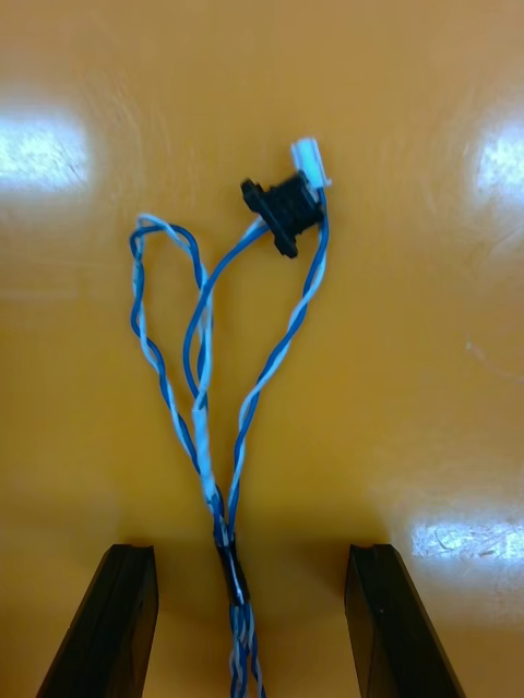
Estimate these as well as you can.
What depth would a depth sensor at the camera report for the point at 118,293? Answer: around 0.085 metres
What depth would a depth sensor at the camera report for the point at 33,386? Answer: around 0.092 metres
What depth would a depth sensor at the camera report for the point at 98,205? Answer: around 0.081 metres
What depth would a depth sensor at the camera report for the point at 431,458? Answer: around 0.094 metres
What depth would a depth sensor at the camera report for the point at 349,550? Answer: around 0.101 metres
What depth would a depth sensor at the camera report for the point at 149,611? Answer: around 0.093 metres
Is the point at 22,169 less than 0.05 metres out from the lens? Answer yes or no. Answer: no
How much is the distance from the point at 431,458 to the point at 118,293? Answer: around 0.075 metres
